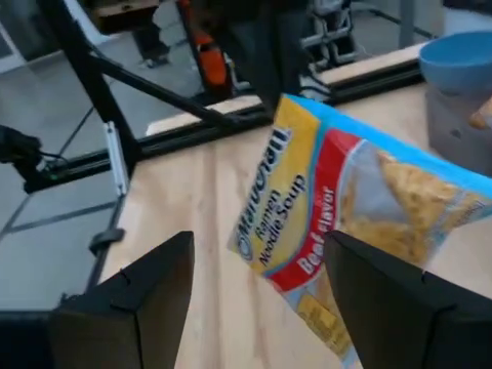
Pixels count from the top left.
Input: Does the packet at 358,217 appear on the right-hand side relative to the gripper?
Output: Yes
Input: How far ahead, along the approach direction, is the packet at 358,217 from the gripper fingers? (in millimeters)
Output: 41 mm
